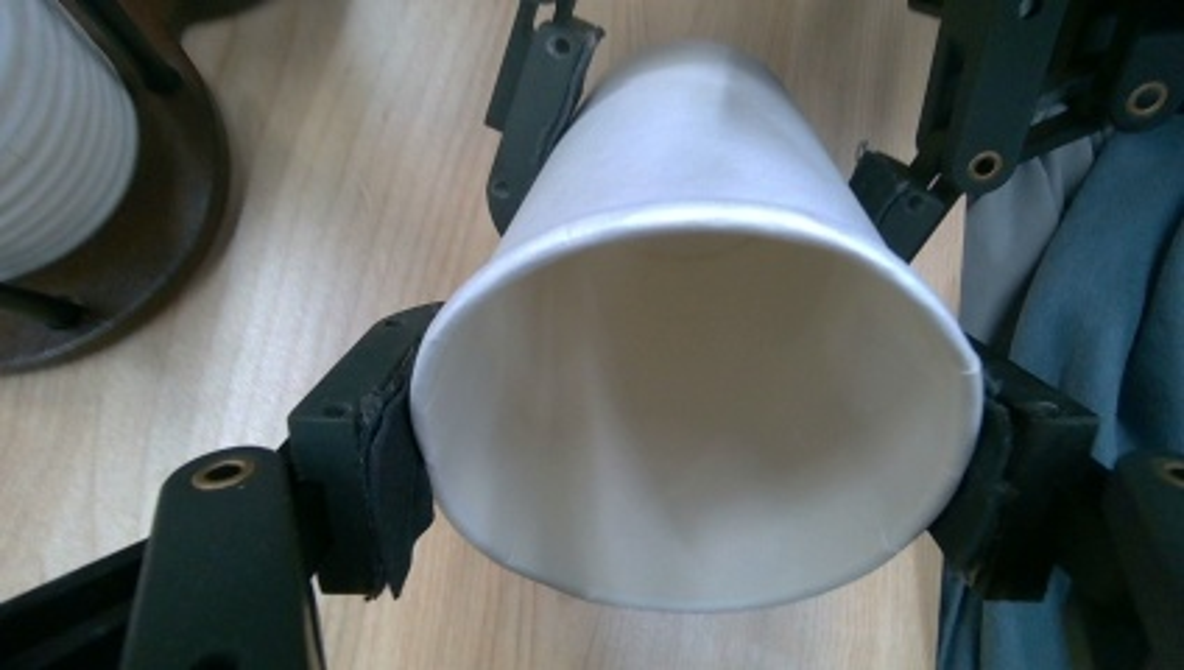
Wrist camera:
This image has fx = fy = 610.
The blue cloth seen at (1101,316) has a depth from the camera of 191 mm.
